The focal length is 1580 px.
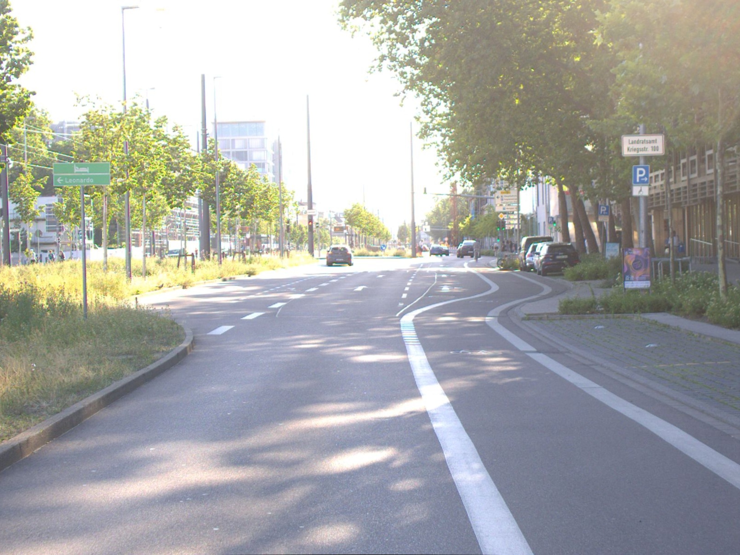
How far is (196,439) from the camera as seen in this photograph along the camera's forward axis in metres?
12.6

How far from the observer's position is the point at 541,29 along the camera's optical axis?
50.6 metres

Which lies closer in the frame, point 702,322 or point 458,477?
point 458,477

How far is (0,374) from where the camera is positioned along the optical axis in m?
17.5

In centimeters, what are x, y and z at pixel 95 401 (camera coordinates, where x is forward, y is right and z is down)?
(1452, -252, 113)

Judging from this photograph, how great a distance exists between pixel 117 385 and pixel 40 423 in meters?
3.44

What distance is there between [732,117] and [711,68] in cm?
119

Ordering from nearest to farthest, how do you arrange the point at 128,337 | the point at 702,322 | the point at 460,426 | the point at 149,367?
the point at 460,426
the point at 149,367
the point at 128,337
the point at 702,322

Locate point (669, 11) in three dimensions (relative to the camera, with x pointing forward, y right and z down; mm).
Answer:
(27303, 5154, -4537)

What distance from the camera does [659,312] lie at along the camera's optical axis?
31.6 m

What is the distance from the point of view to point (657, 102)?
96.0 feet

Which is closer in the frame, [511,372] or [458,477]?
[458,477]

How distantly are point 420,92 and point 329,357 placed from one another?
1246 inches

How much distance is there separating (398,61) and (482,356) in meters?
31.3

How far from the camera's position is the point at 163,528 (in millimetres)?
8632

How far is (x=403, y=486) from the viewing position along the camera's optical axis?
10241mm

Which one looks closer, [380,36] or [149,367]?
[149,367]

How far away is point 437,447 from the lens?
12.2m

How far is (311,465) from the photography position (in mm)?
11093

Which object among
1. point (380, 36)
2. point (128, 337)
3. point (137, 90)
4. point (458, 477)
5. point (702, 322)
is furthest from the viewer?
point (380, 36)

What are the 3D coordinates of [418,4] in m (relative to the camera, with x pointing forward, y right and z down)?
(49.56, 1.53, -8.47)

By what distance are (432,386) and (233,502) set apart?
8139mm

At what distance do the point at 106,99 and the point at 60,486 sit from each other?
35.2 metres
